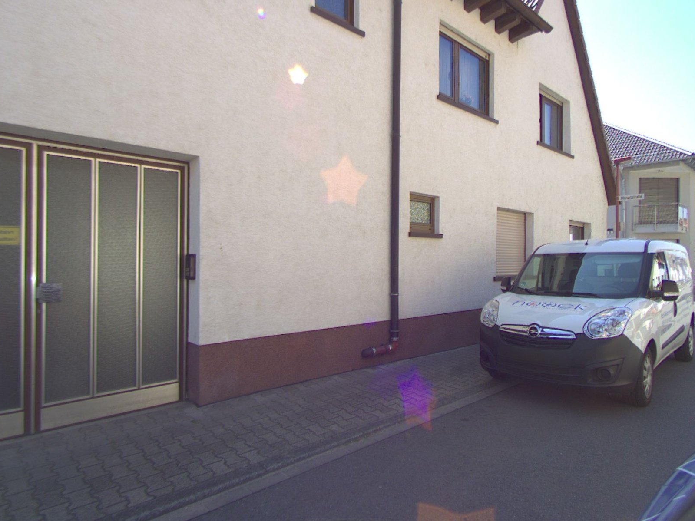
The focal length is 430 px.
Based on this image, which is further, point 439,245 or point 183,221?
point 439,245

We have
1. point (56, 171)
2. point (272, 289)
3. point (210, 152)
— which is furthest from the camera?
point (272, 289)

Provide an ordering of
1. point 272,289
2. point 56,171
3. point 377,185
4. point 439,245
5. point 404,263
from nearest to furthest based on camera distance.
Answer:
point 56,171
point 272,289
point 377,185
point 404,263
point 439,245

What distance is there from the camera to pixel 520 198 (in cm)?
890

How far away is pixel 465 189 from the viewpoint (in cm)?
753

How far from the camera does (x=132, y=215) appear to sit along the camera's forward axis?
420 cm

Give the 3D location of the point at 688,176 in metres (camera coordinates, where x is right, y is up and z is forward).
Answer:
(16.22, 3.86, 20.62)

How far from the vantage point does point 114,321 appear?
4.07 meters

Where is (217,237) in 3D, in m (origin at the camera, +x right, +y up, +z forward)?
(-1.36, 0.24, 4.50)

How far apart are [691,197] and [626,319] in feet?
70.7

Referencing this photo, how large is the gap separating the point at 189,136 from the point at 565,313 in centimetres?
425

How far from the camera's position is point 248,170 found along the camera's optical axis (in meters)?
4.75

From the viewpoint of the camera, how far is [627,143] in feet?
71.6

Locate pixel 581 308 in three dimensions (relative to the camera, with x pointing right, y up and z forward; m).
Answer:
(2.45, -0.49, 4.55)

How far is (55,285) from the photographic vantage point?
3.69 meters

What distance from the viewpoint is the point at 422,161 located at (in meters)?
6.76

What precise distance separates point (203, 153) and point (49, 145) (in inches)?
51.4

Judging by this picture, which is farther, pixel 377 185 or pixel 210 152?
pixel 377 185

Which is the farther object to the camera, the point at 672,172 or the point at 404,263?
the point at 672,172

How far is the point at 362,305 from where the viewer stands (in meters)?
5.93

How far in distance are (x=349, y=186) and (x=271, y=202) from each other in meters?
1.24

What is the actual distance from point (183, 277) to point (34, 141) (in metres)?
1.72

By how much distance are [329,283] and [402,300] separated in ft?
4.65
